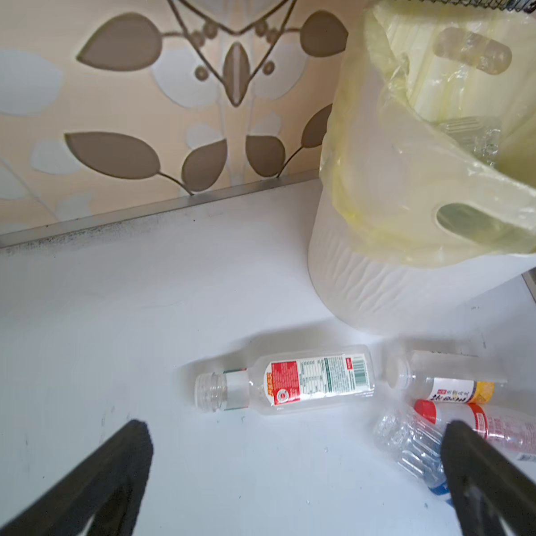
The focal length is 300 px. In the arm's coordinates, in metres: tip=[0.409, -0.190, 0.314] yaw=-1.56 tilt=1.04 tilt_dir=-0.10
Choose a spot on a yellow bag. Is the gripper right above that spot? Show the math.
Yellow bag: at (460, 82)
Spot straight below the gripper: (246, 464)
Error right in the picture ≈ 0.214 m
Error up in the picture ≈ 0.360 m
Picture right, in the arm's axes = (cos(yaw), sin(yaw)) = (cos(-1.56), sin(-1.56)) = (0.011, -1.000)
Picture up, in the arm's axes = (-sin(yaw), cos(yaw)) = (1.000, 0.011)
Move = error right · picture right + error up · picture up = 0.214 · (0.011, -1.000) + 0.360 · (1.000, 0.011) = (0.362, -0.210) m
Target = tip + move = (0.409, -0.190) + (0.362, -0.210) = (0.771, -0.400) m
Distance to move = √(0.362² + (-0.210)²) = 0.419 m
Lined up (within 0.02 m)? 0.419 ≥ 0.02, so no
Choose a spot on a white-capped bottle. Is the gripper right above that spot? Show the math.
White-capped bottle: at (428, 374)
Spot straight below the gripper: (246, 464)
Error right in the picture ≈ 0.213 m
Error up in the picture ≈ 0.086 m
Picture right, in the arm's axes = (cos(yaw), sin(yaw)) = (cos(-1.56), sin(-1.56)) = (0.011, -1.000)
Picture up, in the arm's axes = (-sin(yaw), cos(yaw)) = (1.000, 0.011)
Move = error right · picture right + error up · picture up = 0.213 · (0.011, -1.000) + 0.086 · (1.000, 0.011) = (0.088, -0.212) m
Target = tip + move = (0.409, -0.190) + (0.088, -0.212) = (0.497, -0.402) m
Distance to move = √(0.088² + (-0.212)²) = 0.230 m
Lined up (within 0.02 m)? 0.230 ≥ 0.02, so no
